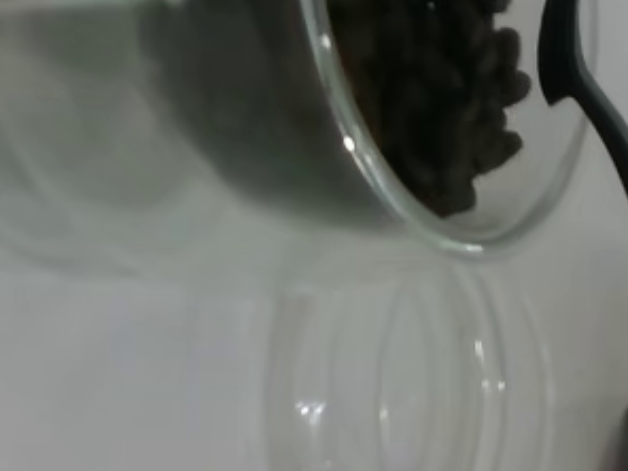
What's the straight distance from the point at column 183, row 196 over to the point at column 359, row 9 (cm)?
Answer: 8.0 cm
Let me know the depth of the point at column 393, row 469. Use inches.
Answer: 12.5 in
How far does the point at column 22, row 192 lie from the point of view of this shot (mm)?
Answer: 228 mm
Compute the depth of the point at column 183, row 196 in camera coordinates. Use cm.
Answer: 26.0 cm
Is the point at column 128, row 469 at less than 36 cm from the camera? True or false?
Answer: True
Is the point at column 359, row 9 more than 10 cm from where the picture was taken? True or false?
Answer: True
